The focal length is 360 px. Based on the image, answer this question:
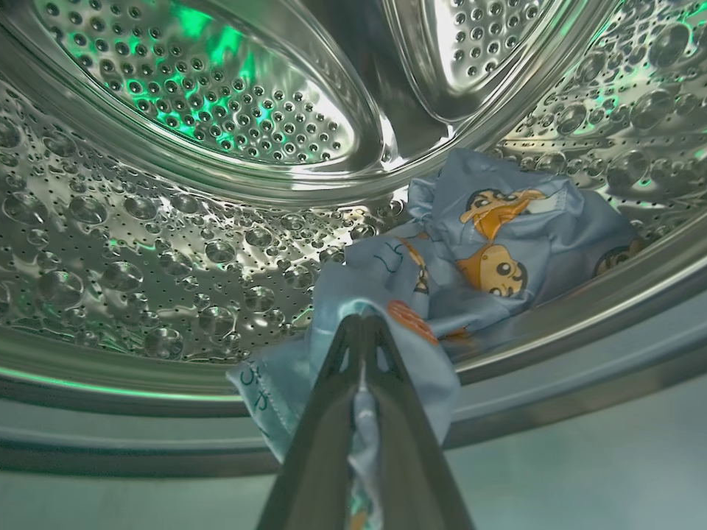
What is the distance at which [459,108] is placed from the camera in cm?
33.9

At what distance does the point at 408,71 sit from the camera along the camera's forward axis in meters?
0.315

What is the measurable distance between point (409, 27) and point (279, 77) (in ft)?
0.394

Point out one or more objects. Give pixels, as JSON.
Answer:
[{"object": "clothes", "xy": [496, 249]}]

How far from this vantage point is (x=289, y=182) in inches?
15.01

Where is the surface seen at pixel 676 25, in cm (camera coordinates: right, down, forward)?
(20.3, -15.1, 20.9)

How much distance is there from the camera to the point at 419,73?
0.317 meters

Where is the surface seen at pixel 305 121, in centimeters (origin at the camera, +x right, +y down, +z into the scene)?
(-4.7, -14.1, 34.8)

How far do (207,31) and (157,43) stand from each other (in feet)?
0.133

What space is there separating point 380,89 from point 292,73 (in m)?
0.081

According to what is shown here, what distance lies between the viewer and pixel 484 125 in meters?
0.339

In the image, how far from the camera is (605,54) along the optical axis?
25.4 cm

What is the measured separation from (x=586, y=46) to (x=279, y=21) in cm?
24.1

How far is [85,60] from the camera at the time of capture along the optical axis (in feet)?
0.884

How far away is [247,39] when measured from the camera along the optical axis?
0.294m
